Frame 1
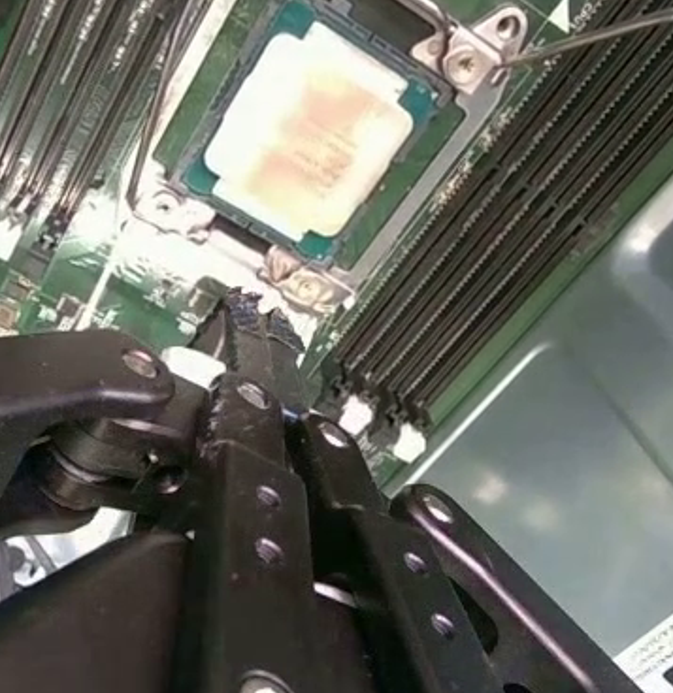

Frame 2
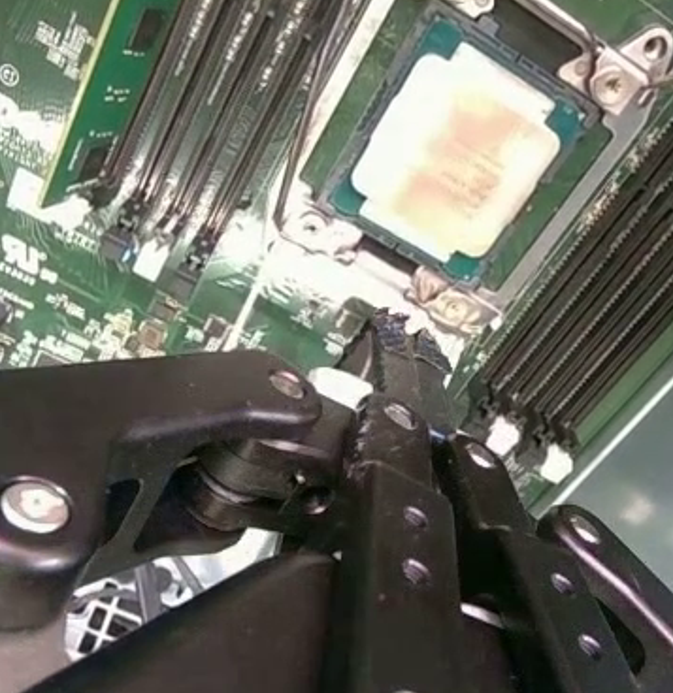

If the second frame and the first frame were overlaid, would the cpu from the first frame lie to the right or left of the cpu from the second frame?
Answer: left
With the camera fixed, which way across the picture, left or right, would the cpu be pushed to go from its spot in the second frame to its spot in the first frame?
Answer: left
